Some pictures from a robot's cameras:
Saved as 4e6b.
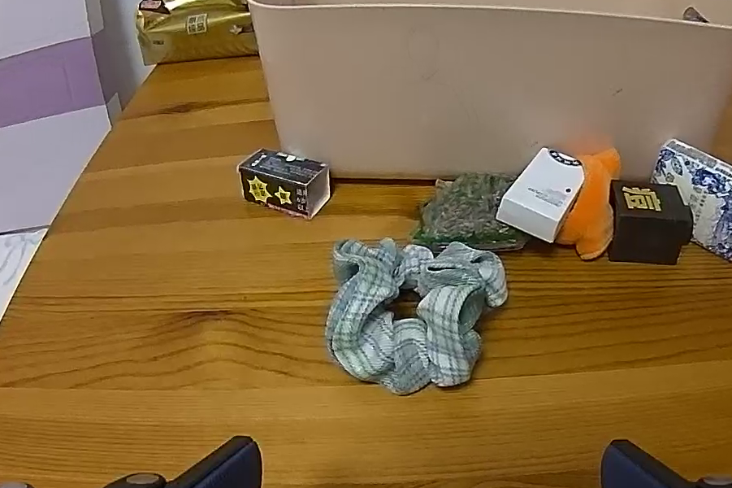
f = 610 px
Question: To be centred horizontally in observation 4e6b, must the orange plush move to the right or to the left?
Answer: Left

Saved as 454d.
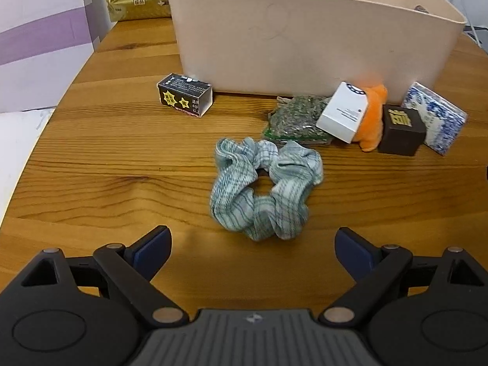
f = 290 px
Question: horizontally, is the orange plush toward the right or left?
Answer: Right

